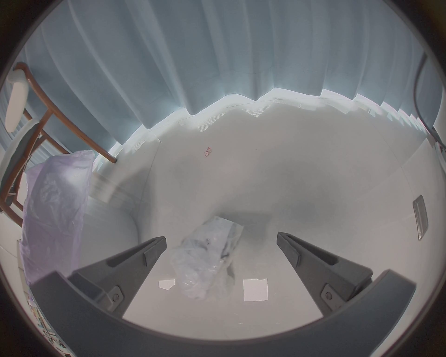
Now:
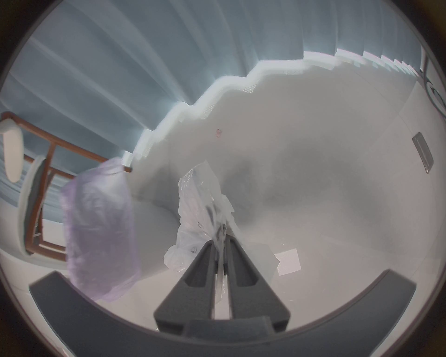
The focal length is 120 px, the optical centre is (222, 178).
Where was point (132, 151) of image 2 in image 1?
[122, 143]
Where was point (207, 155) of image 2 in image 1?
[189, 172]
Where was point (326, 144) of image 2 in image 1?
[322, 195]
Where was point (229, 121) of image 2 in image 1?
[223, 142]
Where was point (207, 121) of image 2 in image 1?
[202, 135]
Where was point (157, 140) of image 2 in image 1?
[150, 138]
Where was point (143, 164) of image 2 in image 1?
[129, 159]
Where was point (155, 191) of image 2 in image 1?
[129, 192]
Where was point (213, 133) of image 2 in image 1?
[203, 150]
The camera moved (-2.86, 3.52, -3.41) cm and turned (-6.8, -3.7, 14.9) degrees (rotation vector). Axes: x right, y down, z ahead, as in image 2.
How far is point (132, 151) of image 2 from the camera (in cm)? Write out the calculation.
Same point in image 1: (122, 143)
Lens distortion: too large to triangulate
Estimated depth ≈ 51.2 cm
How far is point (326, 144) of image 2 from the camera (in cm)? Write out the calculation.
Same point in image 1: (322, 195)
Lens distortion: too large to triangulate
Estimated depth ≈ 21.5 cm
